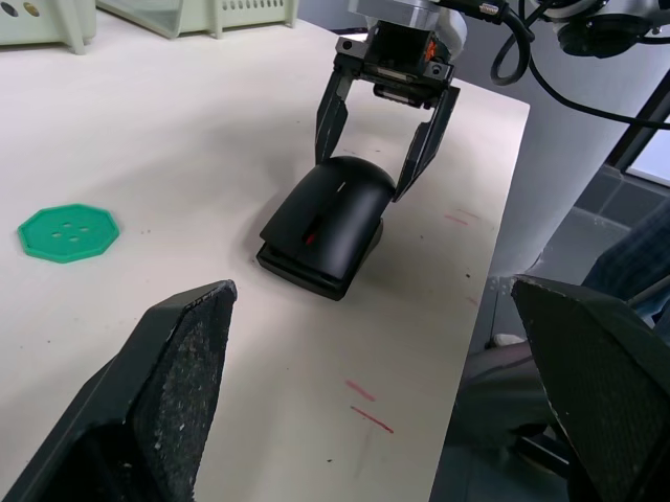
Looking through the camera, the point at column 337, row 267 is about 22cm away.
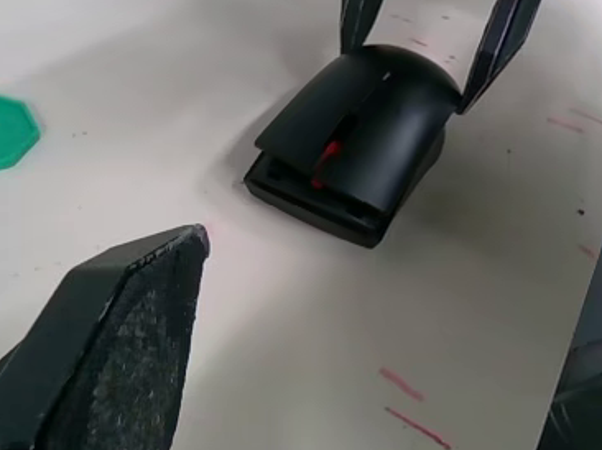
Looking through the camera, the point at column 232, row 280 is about 21cm away.
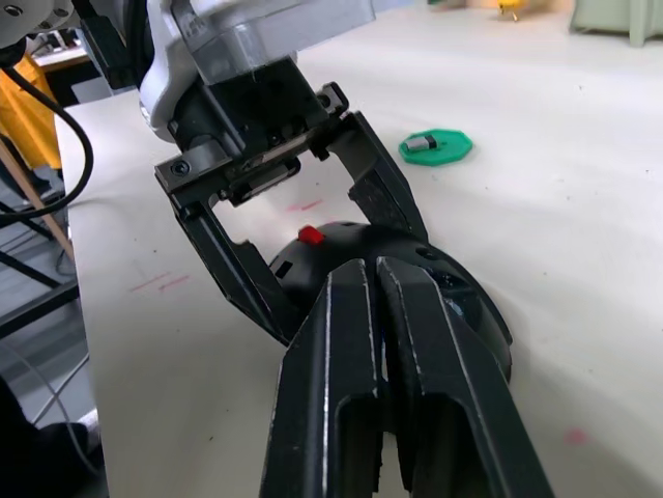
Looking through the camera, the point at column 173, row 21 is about 11cm away.
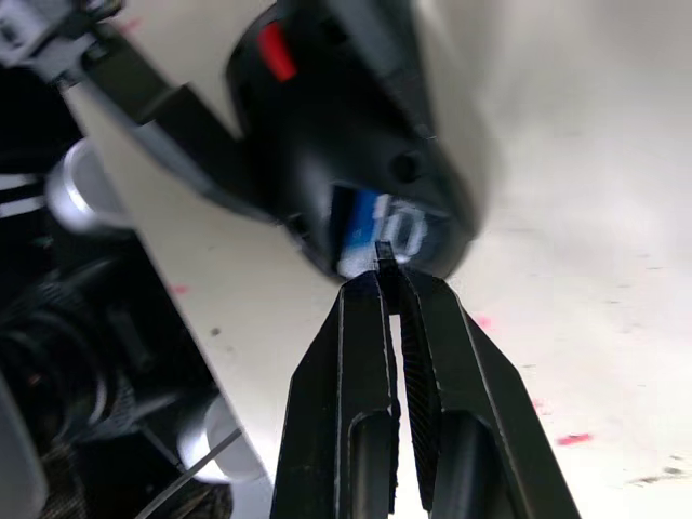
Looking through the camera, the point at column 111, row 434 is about 32cm away.
